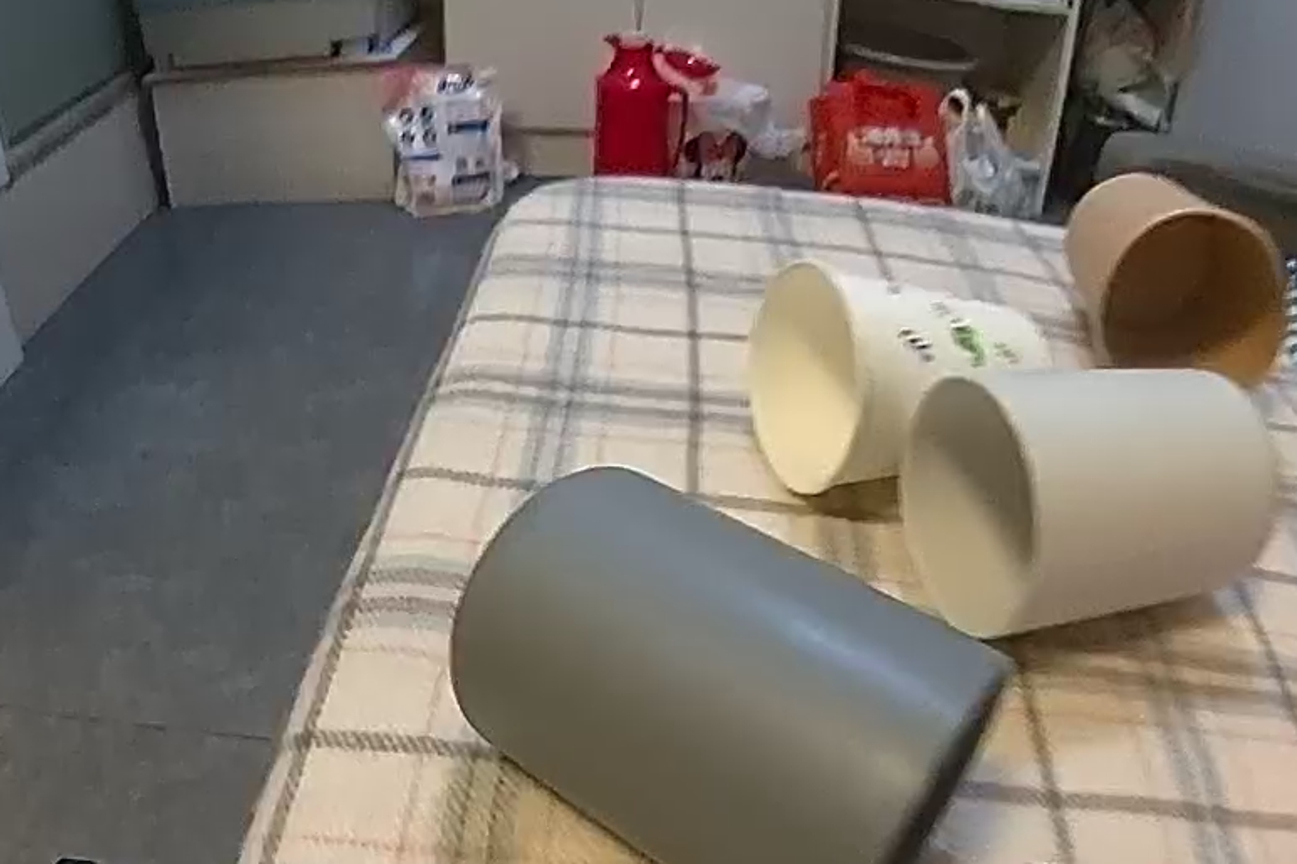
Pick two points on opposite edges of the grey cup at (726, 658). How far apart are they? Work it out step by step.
True size ≈ 6.7 cm
Endpoints: (617, 837), (795, 548)
Apparent size = √((795 - 617)² + (837 - 548)²) = 339 px
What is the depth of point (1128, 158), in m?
0.883
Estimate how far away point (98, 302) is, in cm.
157.0
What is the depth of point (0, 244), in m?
1.368
